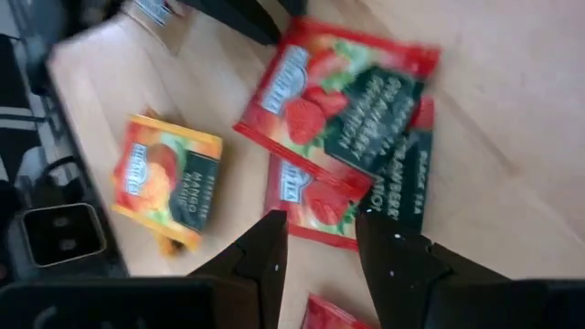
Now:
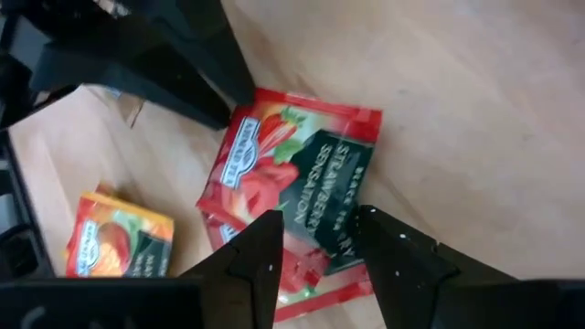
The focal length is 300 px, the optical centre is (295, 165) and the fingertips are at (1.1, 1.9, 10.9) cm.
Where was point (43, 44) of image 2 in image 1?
out of view
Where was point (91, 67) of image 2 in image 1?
out of view
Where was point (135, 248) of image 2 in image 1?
[183, 166]
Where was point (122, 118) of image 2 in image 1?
[167, 48]
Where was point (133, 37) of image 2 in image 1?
out of view
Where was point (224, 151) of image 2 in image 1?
[270, 76]
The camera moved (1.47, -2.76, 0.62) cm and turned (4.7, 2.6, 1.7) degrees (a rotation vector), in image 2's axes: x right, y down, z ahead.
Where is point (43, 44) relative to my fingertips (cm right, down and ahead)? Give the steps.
In image 1: out of view, so can't triangulate
Estimated depth ≈ 11.0 cm
Right of the camera ≈ -9.4 cm
Down from the camera ≈ -4.5 cm
Offset = (right, down, depth) - fingertips = (-9.4, -4.5, 11.0) - (1.1, 1.9, 10.9) = (-10.5, -6.4, 0.1) cm
Between the fingers? no
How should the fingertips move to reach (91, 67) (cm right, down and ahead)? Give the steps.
In image 1: out of view, so can't triangulate
Estimated depth ≈ 12.1 cm
Right of the camera = (x - centre x) × depth / focal length = (91 - 295) × 12.1 / 300 = -8.2 cm
Down from the camera = (y - centre y) × depth / focal length = (67 - 165) × 12.1 / 300 = -4.0 cm
Offset = (right, down, depth) - fingertips = (-8.2, -4.0, 12.1) - (1.1, 1.9, 10.9) = (-9.3, -5.9, 1.2) cm
Between the fingers? no
